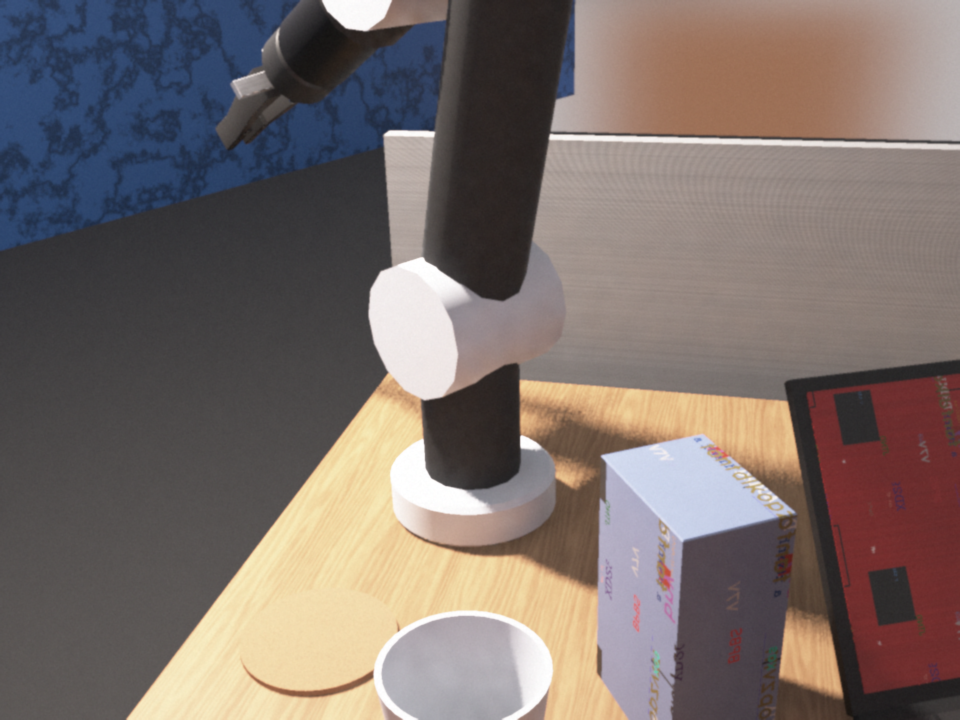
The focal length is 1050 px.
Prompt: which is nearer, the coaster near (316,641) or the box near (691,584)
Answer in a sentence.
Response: The coaster near (316,641) and the box near (691,584) differ in depth, and the closer of them is the box.

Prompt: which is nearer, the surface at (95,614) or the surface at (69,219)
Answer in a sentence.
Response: The surface at (95,614) and the surface at (69,219) differ in depth, and the closer of them is the surface at (95,614).

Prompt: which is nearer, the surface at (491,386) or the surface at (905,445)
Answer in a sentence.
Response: The surface at (491,386) and the surface at (905,445) differ in depth, and the closer of them is the surface at (905,445).

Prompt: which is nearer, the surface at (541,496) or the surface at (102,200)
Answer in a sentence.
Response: The surface at (541,496) and the surface at (102,200) differ in depth, and the closer of them is the surface at (541,496).

